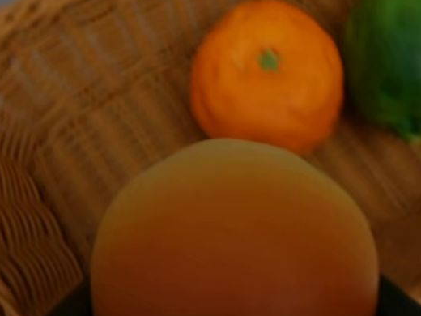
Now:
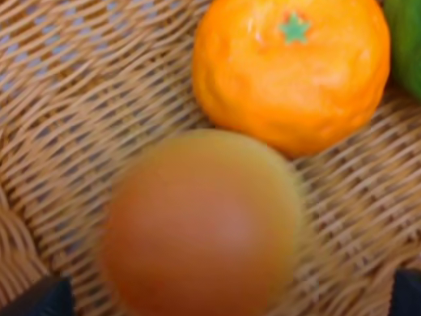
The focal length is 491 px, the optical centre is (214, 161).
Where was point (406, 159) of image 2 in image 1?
[357, 167]
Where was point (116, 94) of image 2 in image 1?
[126, 109]
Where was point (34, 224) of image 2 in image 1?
[60, 216]
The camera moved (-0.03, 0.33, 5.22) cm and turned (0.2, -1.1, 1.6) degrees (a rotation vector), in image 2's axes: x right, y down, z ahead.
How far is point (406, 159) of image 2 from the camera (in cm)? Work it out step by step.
In image 1: (357, 167)
Lens distortion: small
Without the rotation = (357, 167) rotated by (-0.2, 1.1, -1.6) degrees = (367, 165)
Shift in x = 367 - 406 = -39 px
Pixels from centre = 367 - 214 = 153 px
Depth = (focal length * move right - pixels from centre * move ahead) / shift = (491 * (-0.03) - 153 * 5.22) / (-39) = (-14.73 - 798.66) / (-39) = -813.39 / (-39) = 20.9 cm
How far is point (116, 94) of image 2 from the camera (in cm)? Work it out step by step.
In image 1: (126, 109)
Lens distortion: small
Without the rotation = (126, 109) rotated by (-0.2, 1.1, -1.6) degrees = (134, 113)
Shift in y = 113 - 94 = 19 px
Pixels from centre = 113 - 161 = -48 px
Depth = (focal length * move down - pixels from centre * move ahead) / shift = (491 * 0.33 - (-48) * 5.22) / 19 = (162.03 - (-250.56)) / 19 = 412.59 / 19 = 21.7 cm
